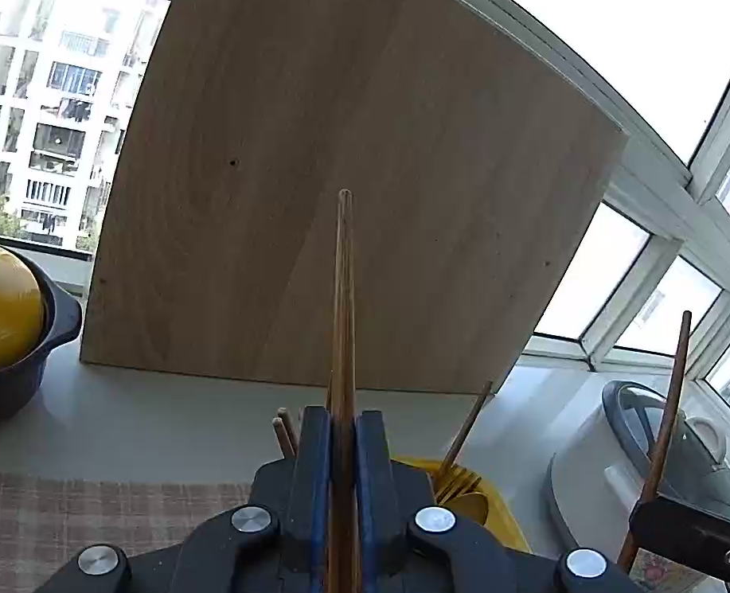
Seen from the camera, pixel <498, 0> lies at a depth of 46.0 cm.
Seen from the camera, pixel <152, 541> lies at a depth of 28.3 cm.
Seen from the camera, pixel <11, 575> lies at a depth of 20.5 cm.
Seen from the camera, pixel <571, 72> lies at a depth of 55.4 cm.
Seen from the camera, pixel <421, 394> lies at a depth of 60.7 cm.
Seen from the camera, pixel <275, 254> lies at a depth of 42.2 cm.
